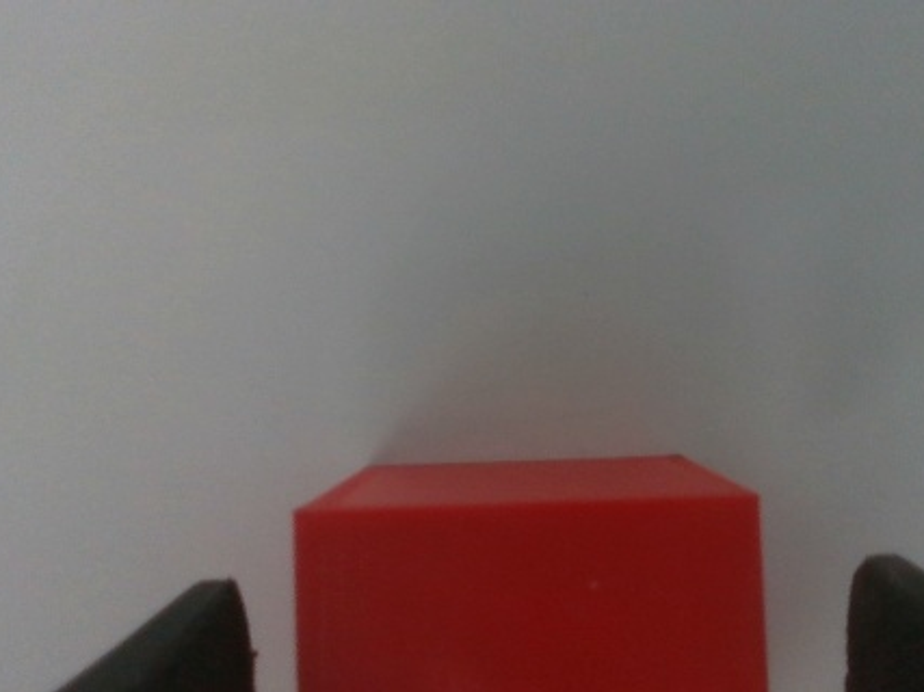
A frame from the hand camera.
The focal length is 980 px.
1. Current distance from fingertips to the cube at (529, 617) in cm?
0.7 cm
